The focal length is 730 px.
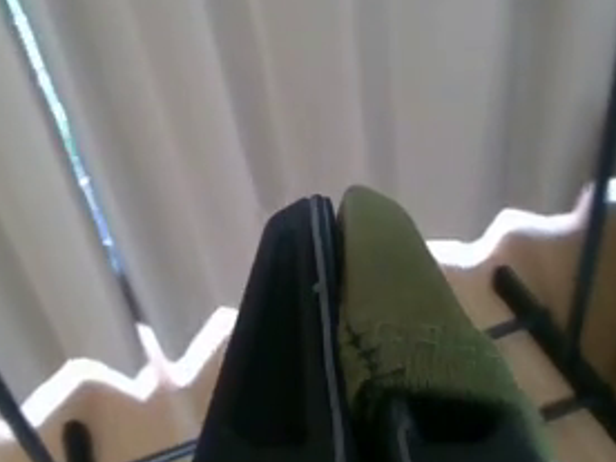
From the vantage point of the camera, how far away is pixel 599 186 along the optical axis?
0.878 meters

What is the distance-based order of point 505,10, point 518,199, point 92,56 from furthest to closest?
point 518,199
point 505,10
point 92,56

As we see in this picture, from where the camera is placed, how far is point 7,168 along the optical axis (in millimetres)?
909

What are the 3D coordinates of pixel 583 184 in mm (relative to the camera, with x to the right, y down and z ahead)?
(471, -81, 1291)

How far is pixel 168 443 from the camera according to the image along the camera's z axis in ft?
3.628

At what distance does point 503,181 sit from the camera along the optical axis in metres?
1.226

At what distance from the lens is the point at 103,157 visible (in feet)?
3.035

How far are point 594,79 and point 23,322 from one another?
0.936 metres

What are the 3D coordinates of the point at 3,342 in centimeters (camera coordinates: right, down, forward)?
(-45.0, 16.4, 105.7)

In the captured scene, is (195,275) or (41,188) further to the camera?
(195,275)

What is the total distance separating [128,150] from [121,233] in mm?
122

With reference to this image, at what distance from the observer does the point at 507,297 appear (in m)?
1.204

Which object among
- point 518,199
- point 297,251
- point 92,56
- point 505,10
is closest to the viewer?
point 297,251

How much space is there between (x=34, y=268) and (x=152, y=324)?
7.86 inches

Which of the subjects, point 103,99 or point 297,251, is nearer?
point 297,251

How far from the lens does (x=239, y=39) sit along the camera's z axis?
2.989 ft

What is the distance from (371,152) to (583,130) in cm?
37.6

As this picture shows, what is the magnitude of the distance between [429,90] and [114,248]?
0.497 m

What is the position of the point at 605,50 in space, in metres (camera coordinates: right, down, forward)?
(0.437, -0.267, 1.112)

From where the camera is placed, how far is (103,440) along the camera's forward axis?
112.0 centimetres

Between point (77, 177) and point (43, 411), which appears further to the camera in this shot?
point (43, 411)

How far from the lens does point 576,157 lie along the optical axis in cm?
124.4

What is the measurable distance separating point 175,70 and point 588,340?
724 millimetres
